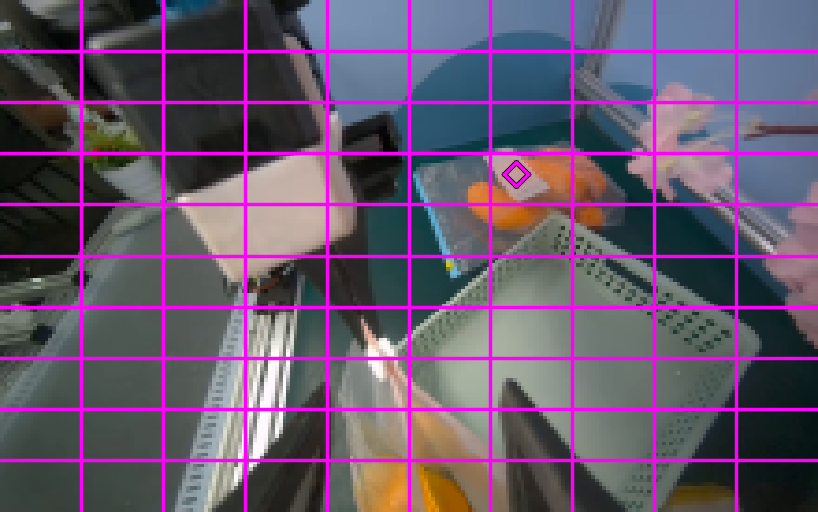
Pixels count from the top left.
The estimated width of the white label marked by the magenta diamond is 6.1 cm.
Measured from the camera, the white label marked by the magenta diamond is 50.9 cm away.
